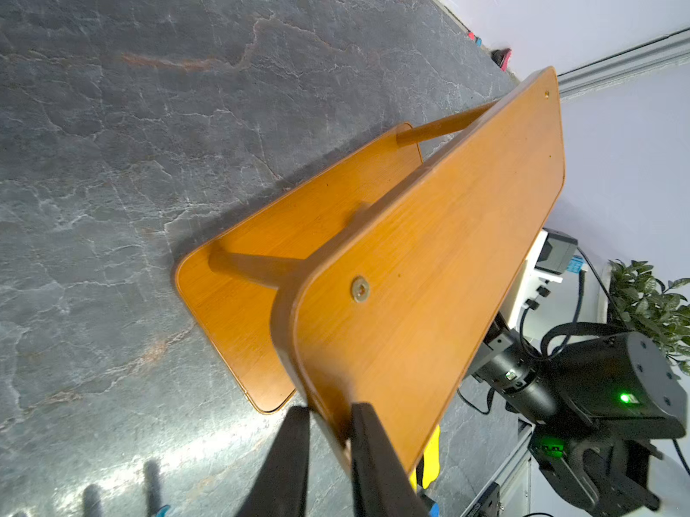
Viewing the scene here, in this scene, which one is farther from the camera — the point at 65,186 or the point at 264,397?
the point at 264,397

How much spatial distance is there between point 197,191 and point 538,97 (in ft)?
0.815

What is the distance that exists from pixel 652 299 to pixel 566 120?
0.386m

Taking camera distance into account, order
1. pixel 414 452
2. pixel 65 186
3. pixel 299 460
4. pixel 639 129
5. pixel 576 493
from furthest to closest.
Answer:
pixel 639 129 → pixel 576 493 → pixel 65 186 → pixel 414 452 → pixel 299 460

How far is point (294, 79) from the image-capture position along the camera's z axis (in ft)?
0.787

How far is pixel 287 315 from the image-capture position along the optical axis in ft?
0.263

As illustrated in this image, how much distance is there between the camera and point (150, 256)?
0.173m

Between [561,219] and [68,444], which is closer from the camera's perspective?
[68,444]

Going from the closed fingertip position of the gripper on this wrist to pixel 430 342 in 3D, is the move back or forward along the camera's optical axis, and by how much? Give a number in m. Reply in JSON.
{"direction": "forward", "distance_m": 0.032}

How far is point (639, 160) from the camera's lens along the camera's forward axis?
0.580 metres

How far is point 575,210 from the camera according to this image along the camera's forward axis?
64.7cm

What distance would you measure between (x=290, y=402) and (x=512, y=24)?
606mm

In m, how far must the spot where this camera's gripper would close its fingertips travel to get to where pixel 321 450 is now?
0.215

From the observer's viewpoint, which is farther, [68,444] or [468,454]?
[468,454]

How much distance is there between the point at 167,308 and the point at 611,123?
2.649ft

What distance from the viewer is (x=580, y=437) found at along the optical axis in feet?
0.852

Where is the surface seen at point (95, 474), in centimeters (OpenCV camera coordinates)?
(-14.4, 11.7, 15.8)

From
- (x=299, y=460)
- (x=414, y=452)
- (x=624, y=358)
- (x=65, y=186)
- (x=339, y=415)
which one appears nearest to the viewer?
(x=299, y=460)

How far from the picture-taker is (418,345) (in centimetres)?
12.1

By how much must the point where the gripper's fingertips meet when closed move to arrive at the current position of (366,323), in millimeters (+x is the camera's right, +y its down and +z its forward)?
(14, -29, 4)

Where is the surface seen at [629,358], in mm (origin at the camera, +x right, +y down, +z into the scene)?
(190, 63, 211)

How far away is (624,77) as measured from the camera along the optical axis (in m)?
0.584

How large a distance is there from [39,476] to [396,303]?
205 millimetres

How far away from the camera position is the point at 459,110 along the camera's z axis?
0.434 m

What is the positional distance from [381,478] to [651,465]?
1.066 ft

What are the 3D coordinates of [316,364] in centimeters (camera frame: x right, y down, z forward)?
(-0.9, 2.9, 8.6)

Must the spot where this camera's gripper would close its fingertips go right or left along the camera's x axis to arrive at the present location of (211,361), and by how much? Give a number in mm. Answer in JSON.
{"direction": "left", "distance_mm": 88}
